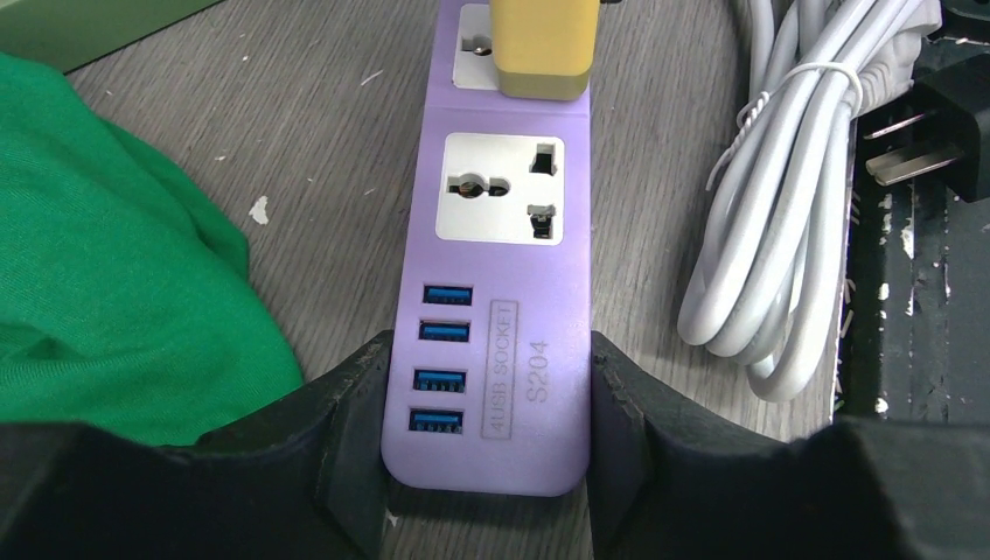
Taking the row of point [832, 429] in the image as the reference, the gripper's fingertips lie above it.
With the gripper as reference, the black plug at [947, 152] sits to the right.
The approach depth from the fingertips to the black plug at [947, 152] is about 4.4 centimeters.
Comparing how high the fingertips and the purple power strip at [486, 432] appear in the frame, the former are higher.
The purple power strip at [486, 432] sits 3.8 centimeters from the gripper's fingertips.
